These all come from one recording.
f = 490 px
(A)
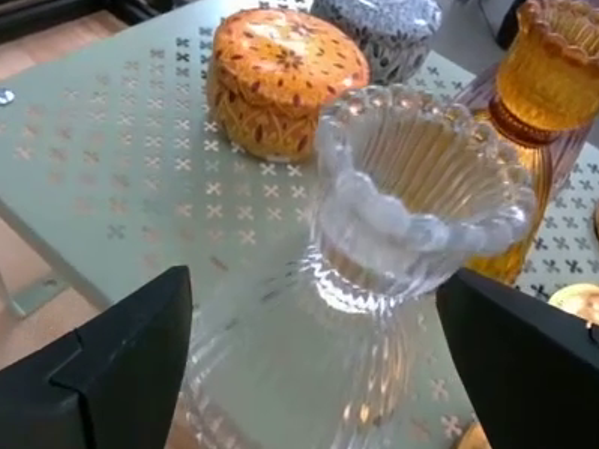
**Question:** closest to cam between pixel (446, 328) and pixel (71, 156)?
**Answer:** pixel (446, 328)

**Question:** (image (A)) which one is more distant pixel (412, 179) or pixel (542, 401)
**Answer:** pixel (412, 179)

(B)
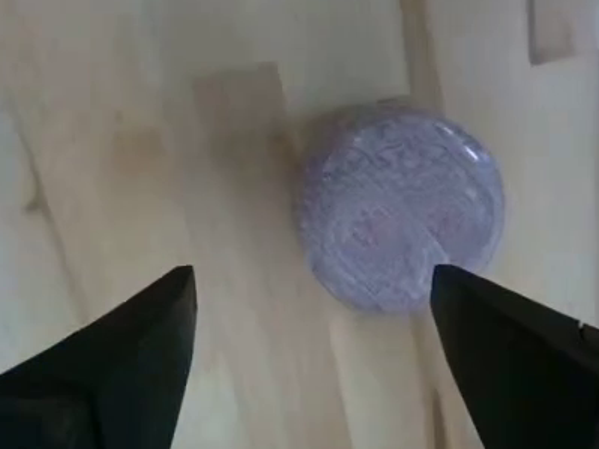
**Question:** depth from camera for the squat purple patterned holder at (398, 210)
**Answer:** about 14.2cm

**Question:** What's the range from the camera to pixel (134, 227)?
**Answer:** about 17.4cm

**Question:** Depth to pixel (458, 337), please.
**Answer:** about 9.8cm

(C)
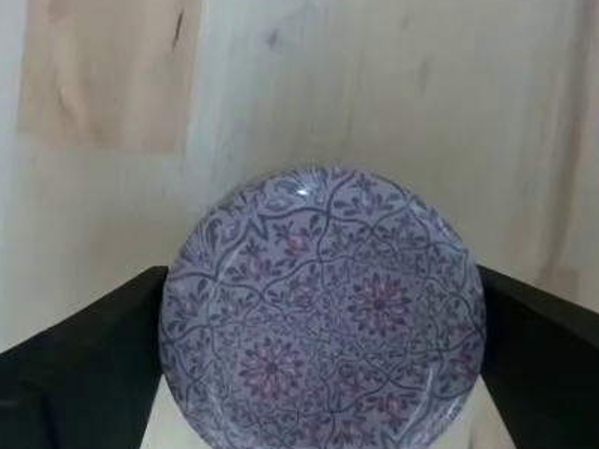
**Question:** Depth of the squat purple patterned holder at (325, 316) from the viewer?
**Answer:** about 9.1cm

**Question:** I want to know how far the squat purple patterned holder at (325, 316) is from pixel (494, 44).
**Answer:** about 8.6cm

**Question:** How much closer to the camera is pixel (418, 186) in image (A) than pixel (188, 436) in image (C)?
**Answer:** 3.5cm

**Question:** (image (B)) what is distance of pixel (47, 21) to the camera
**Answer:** about 14.8cm

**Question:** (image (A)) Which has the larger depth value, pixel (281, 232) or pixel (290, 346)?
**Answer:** pixel (281, 232)

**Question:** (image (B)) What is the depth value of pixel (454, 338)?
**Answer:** about 10.0cm

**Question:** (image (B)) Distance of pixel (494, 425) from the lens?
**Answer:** about 8.7cm

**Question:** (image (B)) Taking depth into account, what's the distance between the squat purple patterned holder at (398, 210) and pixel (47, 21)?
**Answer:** about 12.3cm

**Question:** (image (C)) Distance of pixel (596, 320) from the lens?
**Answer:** about 8.2cm

